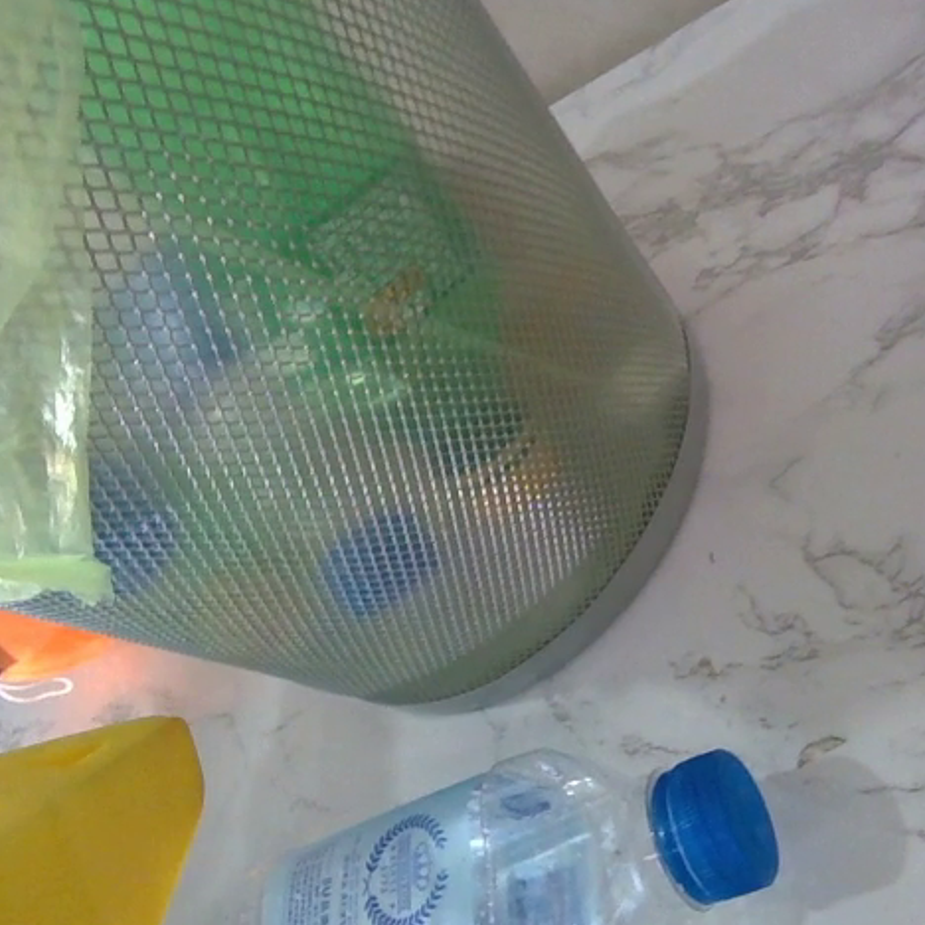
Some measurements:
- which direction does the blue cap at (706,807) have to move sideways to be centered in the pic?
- Left.
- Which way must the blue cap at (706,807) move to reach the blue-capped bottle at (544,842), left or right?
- Left.
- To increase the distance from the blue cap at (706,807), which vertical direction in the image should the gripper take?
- Up.
